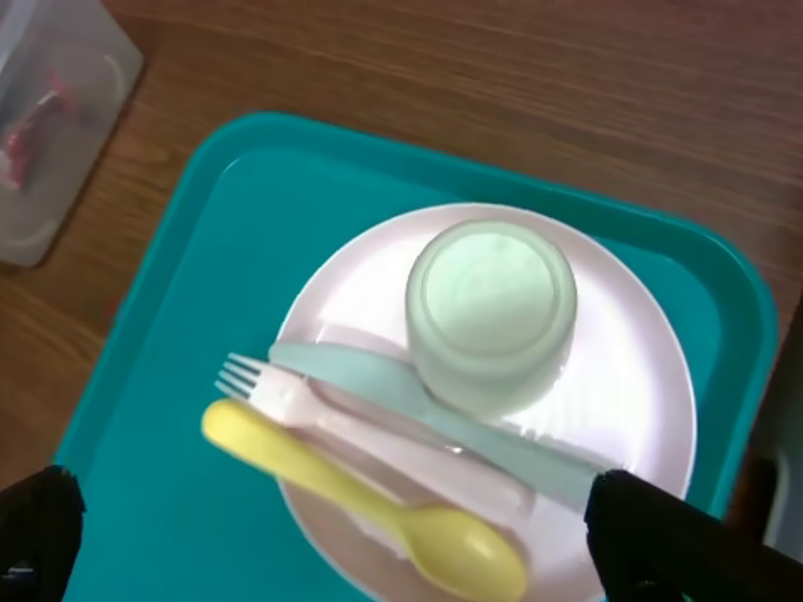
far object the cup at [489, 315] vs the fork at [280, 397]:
fork
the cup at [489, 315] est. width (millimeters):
59
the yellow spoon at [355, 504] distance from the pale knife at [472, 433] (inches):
2.4
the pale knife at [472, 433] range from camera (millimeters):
248
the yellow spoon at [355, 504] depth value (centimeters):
24.1
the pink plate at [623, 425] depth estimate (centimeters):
23.6
